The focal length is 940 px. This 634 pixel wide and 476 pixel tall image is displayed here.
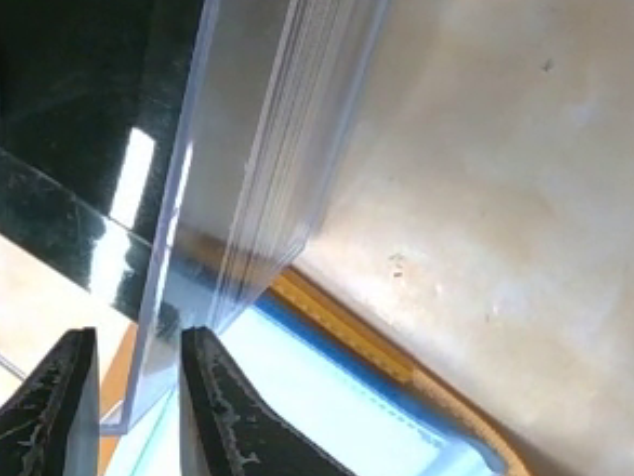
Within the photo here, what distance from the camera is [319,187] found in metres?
0.176

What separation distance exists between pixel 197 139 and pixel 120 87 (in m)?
0.017

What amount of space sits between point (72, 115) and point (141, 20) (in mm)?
23

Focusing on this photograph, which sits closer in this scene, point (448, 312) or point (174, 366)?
point (174, 366)

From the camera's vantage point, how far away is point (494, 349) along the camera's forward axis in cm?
18.3

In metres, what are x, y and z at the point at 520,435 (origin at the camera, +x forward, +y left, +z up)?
(0.190, -0.038, -0.038)

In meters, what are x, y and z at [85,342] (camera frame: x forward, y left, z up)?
(0.129, 0.033, -0.015)

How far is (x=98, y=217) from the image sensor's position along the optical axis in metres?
0.146

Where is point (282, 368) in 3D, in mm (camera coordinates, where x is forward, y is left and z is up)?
(209, 8, -29)

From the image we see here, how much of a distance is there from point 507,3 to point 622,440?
82 mm

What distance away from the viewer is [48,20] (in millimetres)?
133

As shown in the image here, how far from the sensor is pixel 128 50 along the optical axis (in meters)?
0.128

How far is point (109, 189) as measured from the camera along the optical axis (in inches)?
5.59

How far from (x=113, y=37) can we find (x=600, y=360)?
102 mm

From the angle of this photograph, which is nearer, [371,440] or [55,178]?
[55,178]

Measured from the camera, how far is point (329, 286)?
0.195m

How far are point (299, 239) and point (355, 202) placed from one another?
13mm

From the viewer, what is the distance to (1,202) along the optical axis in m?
0.158

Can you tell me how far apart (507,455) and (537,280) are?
40 mm

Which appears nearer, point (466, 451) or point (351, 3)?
point (351, 3)

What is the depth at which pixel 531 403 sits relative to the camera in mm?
185
